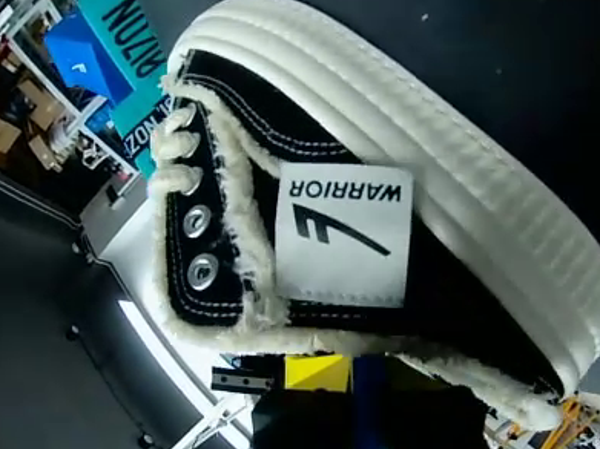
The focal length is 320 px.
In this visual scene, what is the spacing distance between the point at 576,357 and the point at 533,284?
1.10 inches

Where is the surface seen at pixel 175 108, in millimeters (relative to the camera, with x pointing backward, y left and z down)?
(-133, 59, -52)

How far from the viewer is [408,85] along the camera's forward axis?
0.305 ft

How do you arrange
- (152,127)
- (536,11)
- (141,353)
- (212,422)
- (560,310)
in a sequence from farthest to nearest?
(141,353)
(212,422)
(152,127)
(560,310)
(536,11)

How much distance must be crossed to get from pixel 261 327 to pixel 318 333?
0.051 feet

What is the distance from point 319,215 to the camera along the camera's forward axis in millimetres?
84

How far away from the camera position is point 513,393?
0.070 m

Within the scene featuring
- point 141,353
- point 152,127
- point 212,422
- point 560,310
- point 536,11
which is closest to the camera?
point 536,11

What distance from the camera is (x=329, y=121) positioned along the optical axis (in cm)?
9.8

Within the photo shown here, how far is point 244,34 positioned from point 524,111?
0.338ft

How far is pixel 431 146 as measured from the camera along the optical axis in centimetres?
8.5

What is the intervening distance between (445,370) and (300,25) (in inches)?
4.98

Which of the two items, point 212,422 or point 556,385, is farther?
point 212,422

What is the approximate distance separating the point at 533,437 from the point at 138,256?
14.500 feet

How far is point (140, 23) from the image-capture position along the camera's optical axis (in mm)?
587

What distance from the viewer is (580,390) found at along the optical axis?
0.123m

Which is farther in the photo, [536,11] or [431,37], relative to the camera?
[431,37]

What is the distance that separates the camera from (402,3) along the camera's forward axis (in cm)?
7.0

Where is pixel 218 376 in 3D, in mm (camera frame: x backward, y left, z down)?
(-205, 61, 105)

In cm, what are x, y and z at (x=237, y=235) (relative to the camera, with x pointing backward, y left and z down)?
(-9.9, 2.0, 0.3)

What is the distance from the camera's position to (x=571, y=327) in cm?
6.0

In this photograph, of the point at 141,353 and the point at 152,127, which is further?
the point at 141,353

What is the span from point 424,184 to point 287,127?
49mm
